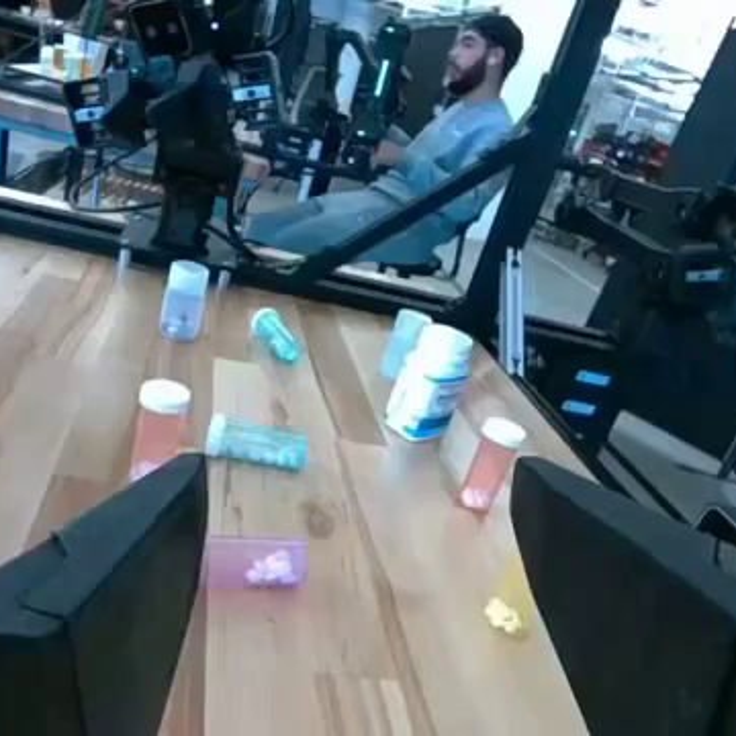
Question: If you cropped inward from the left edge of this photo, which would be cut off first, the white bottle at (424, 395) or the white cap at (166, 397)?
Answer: The white cap

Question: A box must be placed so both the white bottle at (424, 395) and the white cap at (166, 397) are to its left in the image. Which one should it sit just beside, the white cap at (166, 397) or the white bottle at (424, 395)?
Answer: The white bottle

